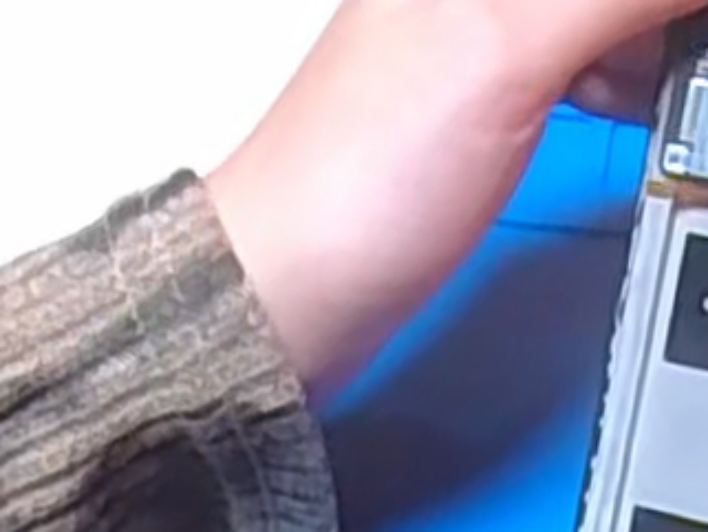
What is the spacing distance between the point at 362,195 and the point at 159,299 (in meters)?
0.034

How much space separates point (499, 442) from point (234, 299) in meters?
0.109

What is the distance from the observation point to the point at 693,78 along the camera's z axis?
0.815ft

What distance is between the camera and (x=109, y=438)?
0.241m

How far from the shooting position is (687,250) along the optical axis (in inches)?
10.03

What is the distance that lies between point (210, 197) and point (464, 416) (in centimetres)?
10.8

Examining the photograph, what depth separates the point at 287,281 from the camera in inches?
9.16

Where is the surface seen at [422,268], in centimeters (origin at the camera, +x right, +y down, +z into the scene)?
(1.0, 0.0, 23.4)

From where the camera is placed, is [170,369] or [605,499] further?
[605,499]

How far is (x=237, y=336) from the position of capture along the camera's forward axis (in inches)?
9.25

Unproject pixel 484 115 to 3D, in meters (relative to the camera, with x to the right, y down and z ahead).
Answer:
(0.019, -0.022, 0.228)

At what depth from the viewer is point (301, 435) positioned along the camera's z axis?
24.6 cm

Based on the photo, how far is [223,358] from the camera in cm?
23.6

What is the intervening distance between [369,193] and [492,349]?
113 mm

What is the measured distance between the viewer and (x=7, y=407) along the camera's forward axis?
23.8cm

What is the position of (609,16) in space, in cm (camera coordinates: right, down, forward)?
(3.8, -3.7, 23.1)

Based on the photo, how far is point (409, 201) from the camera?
0.230 meters

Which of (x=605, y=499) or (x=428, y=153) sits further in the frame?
(x=605, y=499)
